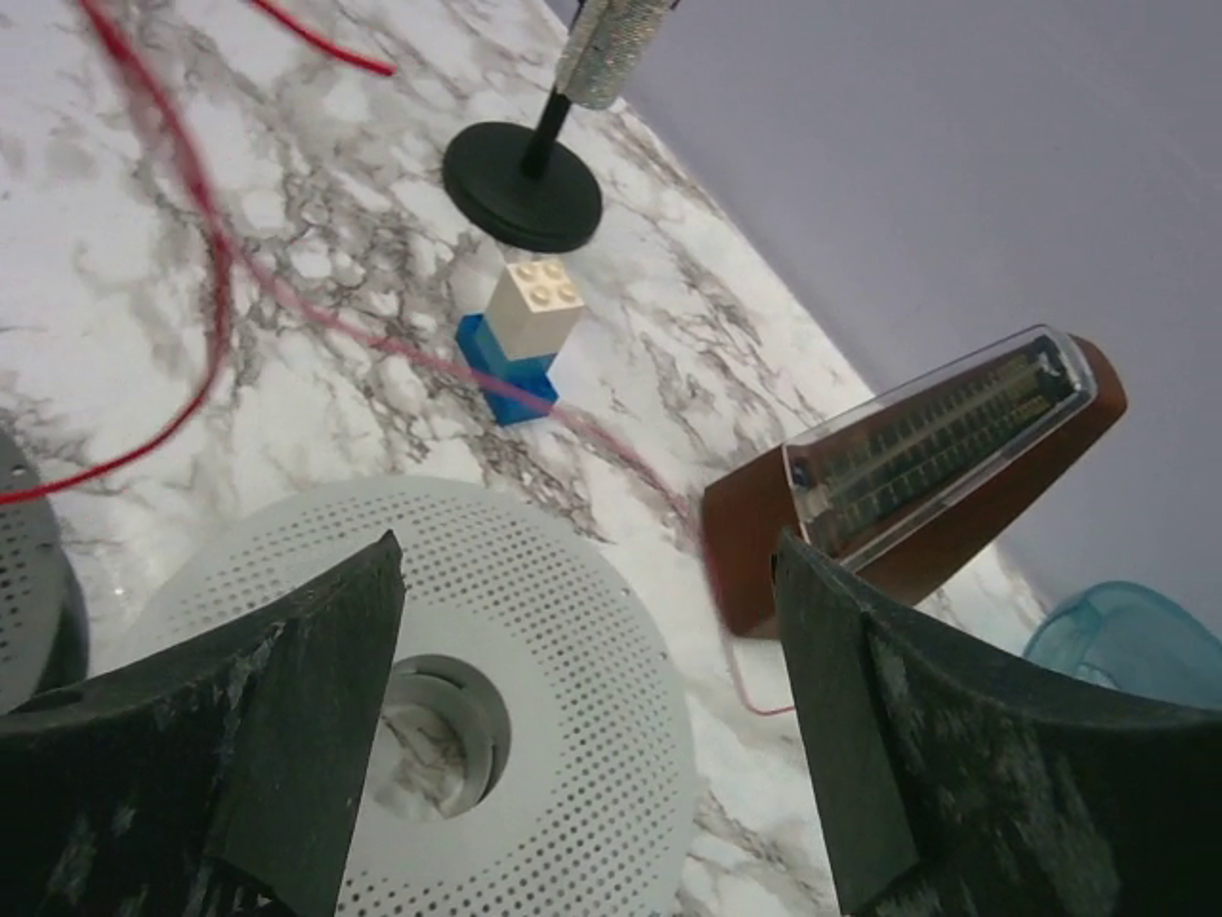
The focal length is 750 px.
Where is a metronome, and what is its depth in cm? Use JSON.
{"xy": [898, 488], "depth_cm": 34.2}
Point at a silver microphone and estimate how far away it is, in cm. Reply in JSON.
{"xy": [613, 29], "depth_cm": 37.7}
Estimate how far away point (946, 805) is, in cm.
7.4
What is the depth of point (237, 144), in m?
0.44
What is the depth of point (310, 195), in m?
0.44
